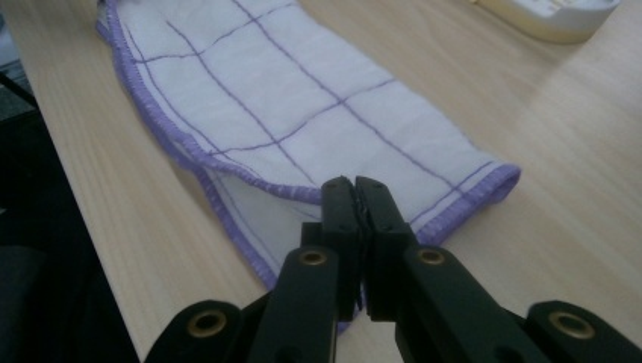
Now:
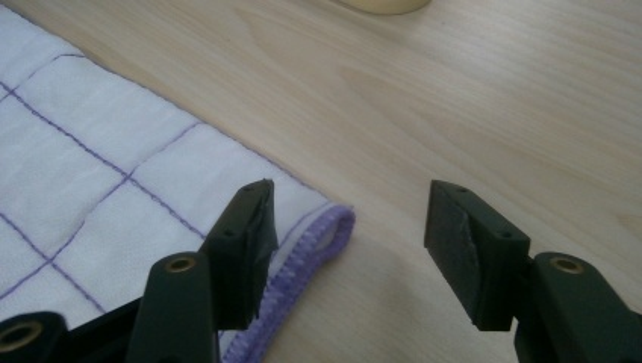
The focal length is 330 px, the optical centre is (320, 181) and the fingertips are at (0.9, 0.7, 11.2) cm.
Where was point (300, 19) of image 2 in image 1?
[471, 27]
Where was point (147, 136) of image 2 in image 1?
[354, 78]
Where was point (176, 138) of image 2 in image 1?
[379, 85]
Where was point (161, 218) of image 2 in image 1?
[367, 135]
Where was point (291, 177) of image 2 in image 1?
[466, 138]
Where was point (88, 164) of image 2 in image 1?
[310, 84]
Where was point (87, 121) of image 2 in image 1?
[309, 55]
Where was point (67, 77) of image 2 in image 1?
[296, 21]
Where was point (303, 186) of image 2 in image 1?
[474, 146]
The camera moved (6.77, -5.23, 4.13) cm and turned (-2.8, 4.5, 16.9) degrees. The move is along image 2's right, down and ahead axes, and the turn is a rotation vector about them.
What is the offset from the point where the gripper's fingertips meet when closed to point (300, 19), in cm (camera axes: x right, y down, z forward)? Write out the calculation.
Match in image 1: (471, 27)
Lens distortion: small
Without the rotation = (471, 27) rotated by (2.8, -4.5, -16.9) degrees = (392, -22)
Shift in x = 392 - 300 = 92 px
Pixels from centre = 392 - 320 = 72 px
Depth = (focal length * move right - pixels from centre * move ahead) / shift = (330 * 6.77 - 72 * 4.13) / 92 = (2234.1 - 297.36) / 92 = 1936.74 / 92 = 21.1 cm
Right of the camera = (x - centre x) * depth / focal length = (300 - 320) * 21.1 / 330 = -1.3 cm
Down from the camera = (y - centre y) * depth / focal length = (19 - 181) * 21.1 / 330 = -10.4 cm
From the fingertips = (right, down, depth) - fingertips = (-1.3, -10.4, 21.1) - (0.9, 0.7, 11.2) = (-2.2, -11.1, 9.9) cm
Between the fingers? no
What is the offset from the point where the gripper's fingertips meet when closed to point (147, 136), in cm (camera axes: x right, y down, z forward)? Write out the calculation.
Match in image 1: (354, 78)
Lens distortion: small
Without the rotation = (354, 78) rotated by (2.8, -4.5, -16.9) degrees = (294, 59)
Shift in x = 294 - 147 = 147 px
Pixels from centre = 294 - 320 = -26 px
Depth = (focal length * move right - pixels from centre * move ahead) / shift = (330 * 6.77 - (-26) * 4.13) / 147 = (2234.1 - (-107.38)) / 147 = 2341.48 / 147 = 15.9 cm
Right of the camera = (x - centre x) * depth / focal length = (147 - 320) * 15.9 / 330 = -8.3 cm
Down from the camera = (y - centre y) * depth / focal length = (136 - 181) * 15.9 / 330 = -2.2 cm
From the fingertips = (right, down, depth) - fingertips = (-8.3, -2.2, 15.9) - (0.9, 0.7, 11.2) = (-9.2, -2.9, 4.7) cm
Between the fingers? no
